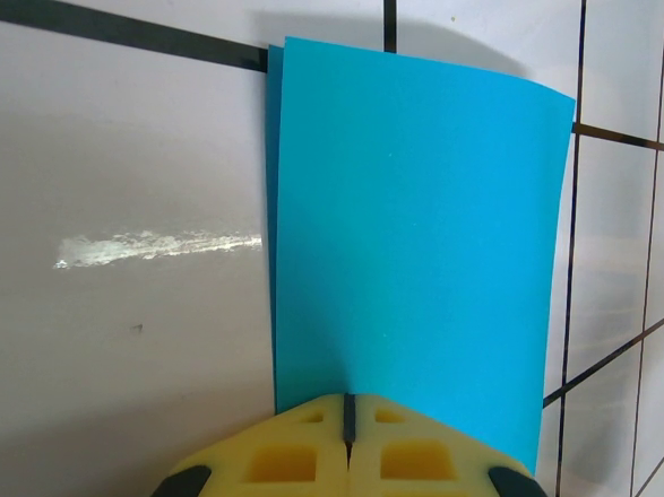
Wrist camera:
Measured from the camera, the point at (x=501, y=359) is 118 mm away.
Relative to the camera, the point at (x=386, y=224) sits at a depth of 91 mm.
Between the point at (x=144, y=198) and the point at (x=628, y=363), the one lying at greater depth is the point at (x=628, y=363).
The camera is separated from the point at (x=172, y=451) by 72 mm.
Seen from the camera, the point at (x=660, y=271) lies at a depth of 245 mm.
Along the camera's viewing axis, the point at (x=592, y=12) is 160 mm out.
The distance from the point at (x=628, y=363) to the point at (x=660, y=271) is 61 mm.
